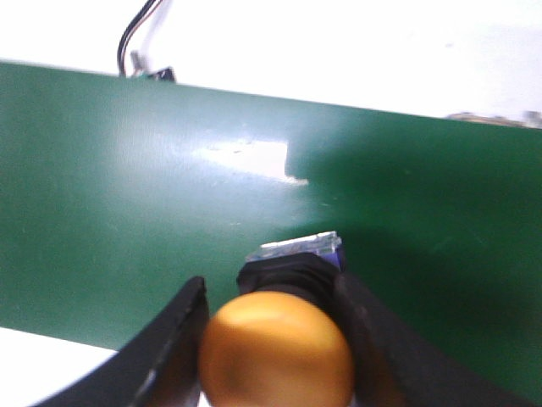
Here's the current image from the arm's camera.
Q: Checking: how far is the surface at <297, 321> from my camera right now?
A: 9.2 cm
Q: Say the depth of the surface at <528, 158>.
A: 19.9 cm
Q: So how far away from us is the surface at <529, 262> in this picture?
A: 20.2 cm
